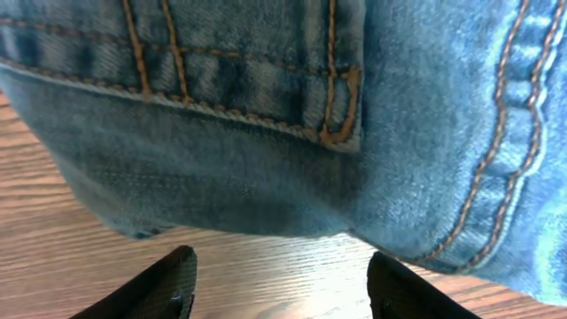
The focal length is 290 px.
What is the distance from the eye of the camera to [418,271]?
6.59 inches

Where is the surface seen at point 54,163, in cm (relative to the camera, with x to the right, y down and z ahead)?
(-10.6, 0.2, 13.0)

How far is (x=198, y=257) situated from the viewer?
159 mm

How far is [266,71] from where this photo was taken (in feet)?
0.361

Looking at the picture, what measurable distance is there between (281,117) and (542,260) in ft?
0.510

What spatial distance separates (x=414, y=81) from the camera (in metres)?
0.113

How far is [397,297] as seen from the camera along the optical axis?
0.245 feet

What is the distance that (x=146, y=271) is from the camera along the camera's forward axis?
7.3cm

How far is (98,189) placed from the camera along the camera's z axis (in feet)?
0.410

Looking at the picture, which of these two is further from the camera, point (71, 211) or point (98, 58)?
point (71, 211)

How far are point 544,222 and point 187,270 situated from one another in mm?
168

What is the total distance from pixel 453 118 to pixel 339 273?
104 mm

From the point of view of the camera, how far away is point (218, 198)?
5.05 inches

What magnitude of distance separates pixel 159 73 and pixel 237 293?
0.435 feet

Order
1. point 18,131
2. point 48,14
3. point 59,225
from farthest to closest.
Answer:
point 59,225 > point 18,131 > point 48,14

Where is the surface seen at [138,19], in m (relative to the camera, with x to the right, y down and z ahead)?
(-0.052, -0.050, 0.102)

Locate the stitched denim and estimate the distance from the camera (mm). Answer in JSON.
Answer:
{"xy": [292, 133], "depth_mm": 117}

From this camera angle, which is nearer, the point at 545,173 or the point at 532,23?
the point at 532,23
